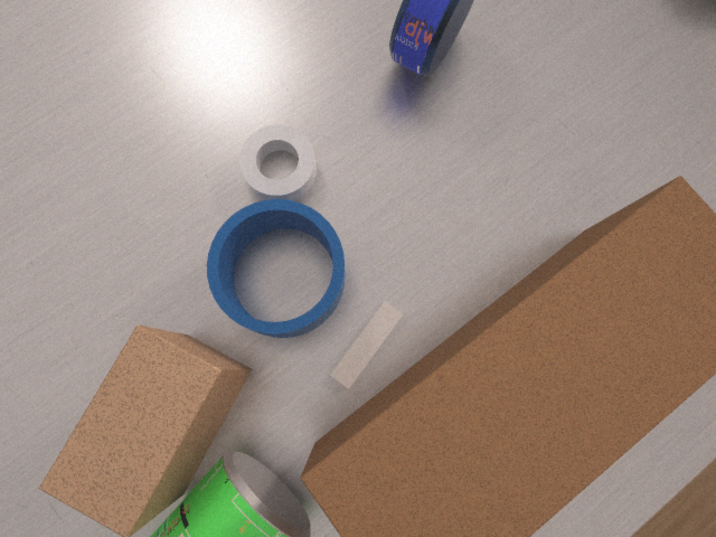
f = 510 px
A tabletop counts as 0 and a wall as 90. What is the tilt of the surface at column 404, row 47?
80°
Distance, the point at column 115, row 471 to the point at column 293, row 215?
186 mm
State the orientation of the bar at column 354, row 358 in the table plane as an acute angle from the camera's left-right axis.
53°
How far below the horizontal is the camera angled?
79°
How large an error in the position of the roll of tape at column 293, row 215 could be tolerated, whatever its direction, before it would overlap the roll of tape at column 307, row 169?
13 mm
